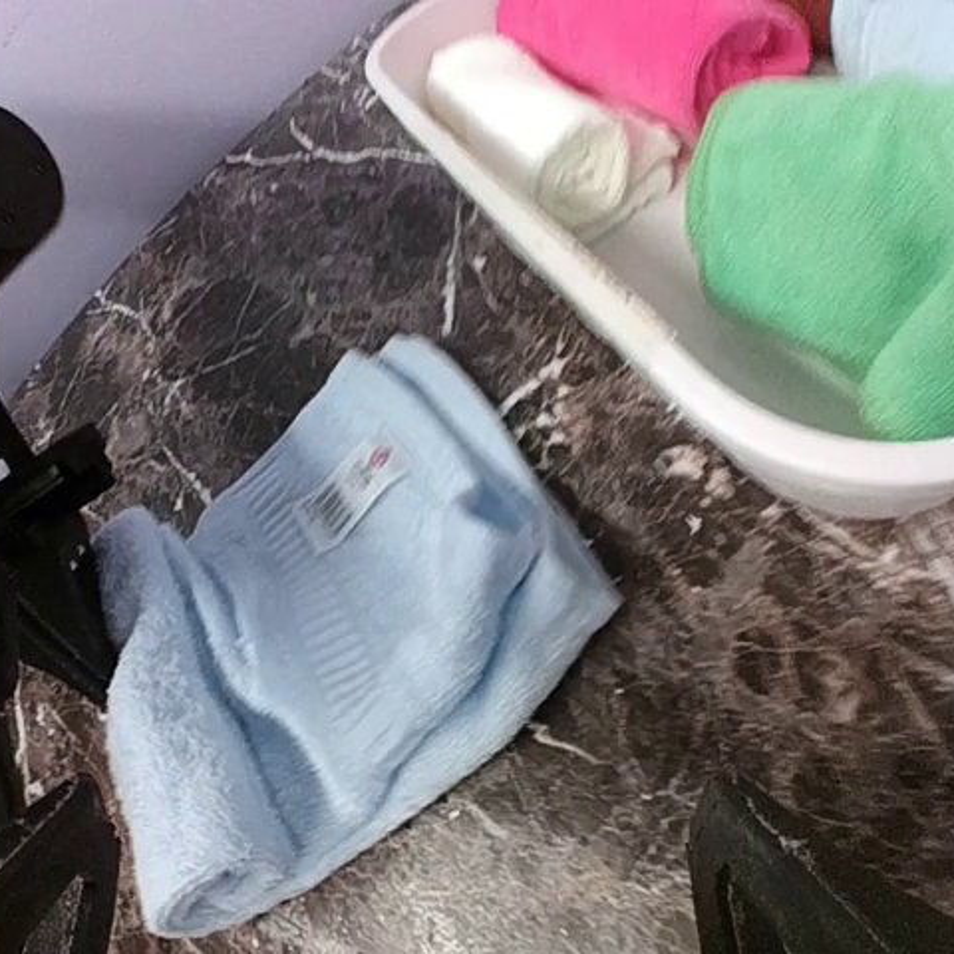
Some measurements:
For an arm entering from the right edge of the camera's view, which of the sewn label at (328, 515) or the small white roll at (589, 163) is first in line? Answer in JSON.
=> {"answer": "the small white roll"}
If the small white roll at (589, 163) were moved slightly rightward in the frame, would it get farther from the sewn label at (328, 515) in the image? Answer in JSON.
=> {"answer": "yes"}
